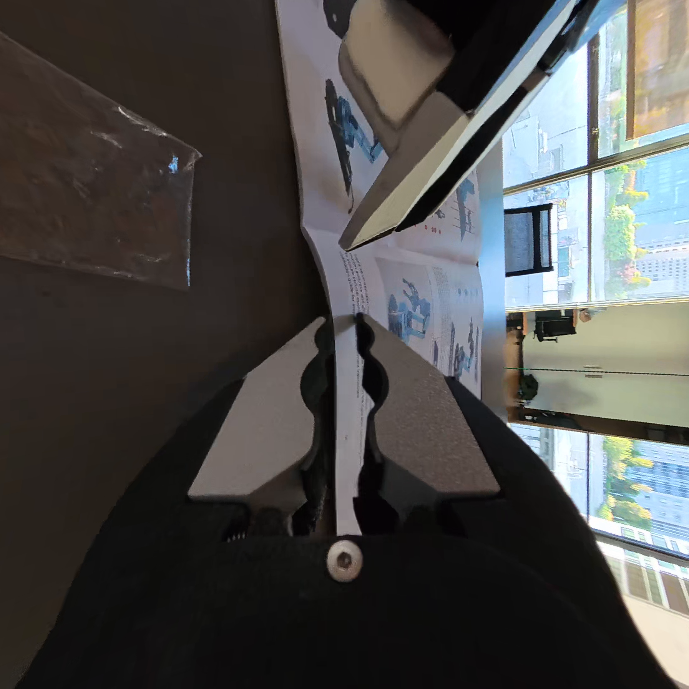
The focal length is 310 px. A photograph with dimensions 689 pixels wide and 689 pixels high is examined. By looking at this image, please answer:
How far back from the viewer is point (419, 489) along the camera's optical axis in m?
0.065

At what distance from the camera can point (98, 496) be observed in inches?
3.26

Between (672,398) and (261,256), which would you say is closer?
(261,256)

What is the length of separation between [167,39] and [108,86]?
0.029 m

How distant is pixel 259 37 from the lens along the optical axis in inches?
4.90

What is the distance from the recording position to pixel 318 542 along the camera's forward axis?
5.2 centimetres

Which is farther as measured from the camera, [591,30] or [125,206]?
[591,30]

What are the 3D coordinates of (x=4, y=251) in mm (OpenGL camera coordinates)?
(-75, 21, -70)

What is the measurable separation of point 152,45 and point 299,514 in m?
0.171

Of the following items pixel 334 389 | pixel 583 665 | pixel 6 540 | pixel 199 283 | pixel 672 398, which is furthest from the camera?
pixel 672 398

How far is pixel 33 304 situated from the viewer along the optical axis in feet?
0.242

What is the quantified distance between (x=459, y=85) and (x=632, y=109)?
3.545 metres

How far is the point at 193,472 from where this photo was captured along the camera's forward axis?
0.069 m

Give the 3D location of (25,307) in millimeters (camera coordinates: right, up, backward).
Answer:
(-73, 9, -73)

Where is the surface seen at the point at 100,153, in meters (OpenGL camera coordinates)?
(-0.065, 0.051, -0.084)

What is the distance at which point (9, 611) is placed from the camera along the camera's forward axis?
7.0cm

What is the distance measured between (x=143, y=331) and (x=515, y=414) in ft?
9.881

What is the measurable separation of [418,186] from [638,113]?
349.7cm

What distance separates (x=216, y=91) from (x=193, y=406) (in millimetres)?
109

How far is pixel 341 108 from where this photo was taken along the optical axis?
6.38 inches

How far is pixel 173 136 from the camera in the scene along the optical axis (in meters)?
0.098

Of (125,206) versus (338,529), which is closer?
(125,206)

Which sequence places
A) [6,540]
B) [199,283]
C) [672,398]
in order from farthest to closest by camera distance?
[672,398], [199,283], [6,540]
